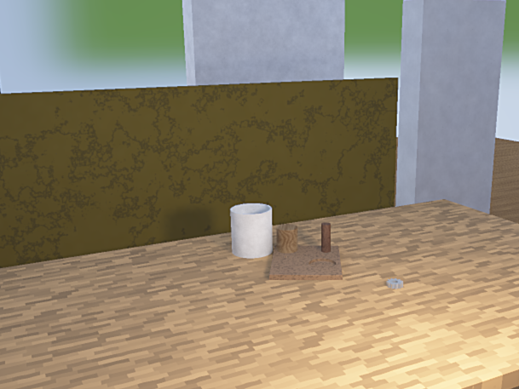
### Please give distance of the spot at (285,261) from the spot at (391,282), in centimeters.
21.6

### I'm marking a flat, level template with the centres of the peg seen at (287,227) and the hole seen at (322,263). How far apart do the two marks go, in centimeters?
10.6

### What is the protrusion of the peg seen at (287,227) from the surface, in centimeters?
4.9

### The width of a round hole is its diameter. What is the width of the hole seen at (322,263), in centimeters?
5.3

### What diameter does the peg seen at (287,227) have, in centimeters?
4.4

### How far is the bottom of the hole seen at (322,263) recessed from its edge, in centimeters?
0.6

